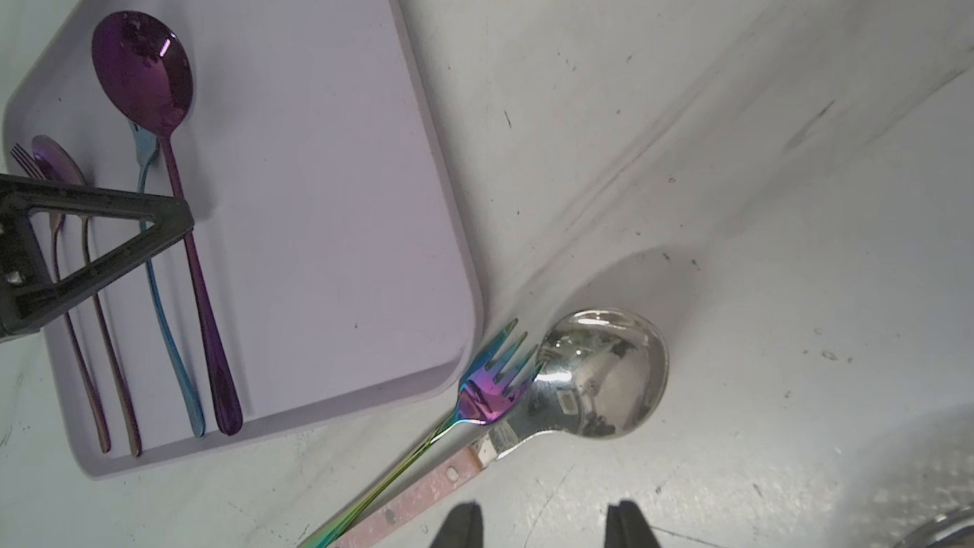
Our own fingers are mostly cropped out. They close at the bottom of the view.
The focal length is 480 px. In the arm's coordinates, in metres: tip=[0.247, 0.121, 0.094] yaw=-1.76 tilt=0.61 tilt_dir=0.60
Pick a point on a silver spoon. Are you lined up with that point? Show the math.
Silver spoon: at (600, 377)
Going straight down, the gripper lands at: (636, 422)
Gap right in the image ≈ -0.010 m
Gap up in the image ≈ 0.012 m
Image right, in the arm's axes = (cos(yaw), sin(yaw)) = (cos(-1.76), sin(-1.76)) = (-0.188, -0.982)
Image up, in the arm's axes = (-sin(yaw), cos(yaw)) = (0.982, -0.188)
Move = gap right × image right + gap up × image up = -0.010 × (-0.188, -0.982) + 0.012 × (0.982, -0.188) = (0.014, 0.008) m
Goal = tip + move = (0.247, 0.121) + (0.014, 0.008) = (0.261, 0.129) m
Length of the move = √(0.014² + 0.008²) = 0.016 m
Lined up (within 0.02 m)? 0.016 < 0.02, so yes
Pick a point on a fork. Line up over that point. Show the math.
Fork: at (162, 314)
Going straight down, the gripper lands at: (636, 422)
Gap right in the image ≈ -0.302 m
Gap up in the image ≈ 0.005 m
Image right, in the arm's axes = (cos(yaw), sin(yaw)) = (cos(-1.76), sin(-1.76)) = (-0.188, -0.982)
Image up, in the arm's axes = (-sin(yaw), cos(yaw)) = (0.982, -0.188)
Move = gap right × image right + gap up × image up = -0.302 × (-0.188, -0.982) + 0.005 × (0.982, -0.188) = (0.062, 0.296) m
Goal = tip + move = (0.247, 0.121) + (0.062, 0.296) = (0.309, 0.417) m
Length of the move = √(0.062² + 0.296²) = 0.302 m
Lined up to begin with (within 0.02 m)? 0.302 ≥ 0.02, so no
